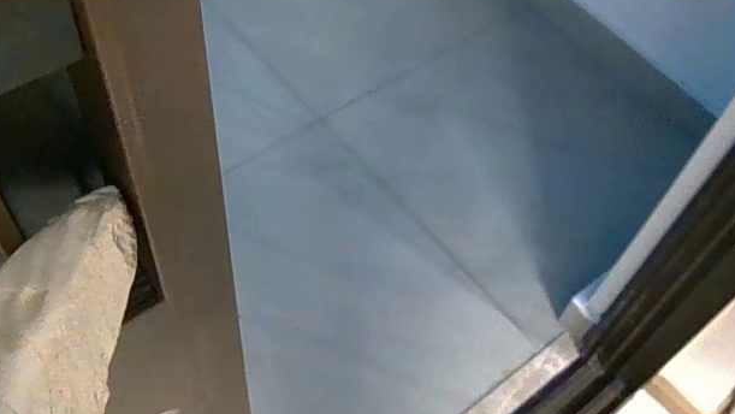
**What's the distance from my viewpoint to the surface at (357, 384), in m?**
That's 1.214m.

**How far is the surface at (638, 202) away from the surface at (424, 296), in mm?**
approx 464mm

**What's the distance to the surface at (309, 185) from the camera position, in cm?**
Somewhere near 141.2cm.

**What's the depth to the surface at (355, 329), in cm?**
Approximately 126.5cm.

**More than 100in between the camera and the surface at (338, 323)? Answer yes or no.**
no

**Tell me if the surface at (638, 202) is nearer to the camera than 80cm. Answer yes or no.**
no

